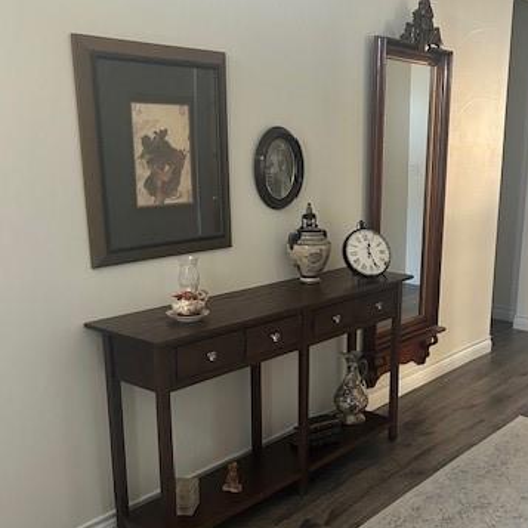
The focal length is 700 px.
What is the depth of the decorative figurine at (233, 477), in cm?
269.9
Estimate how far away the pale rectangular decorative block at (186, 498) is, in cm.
252.5
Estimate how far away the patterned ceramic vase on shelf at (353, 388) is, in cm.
326.6
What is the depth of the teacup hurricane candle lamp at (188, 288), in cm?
237.3
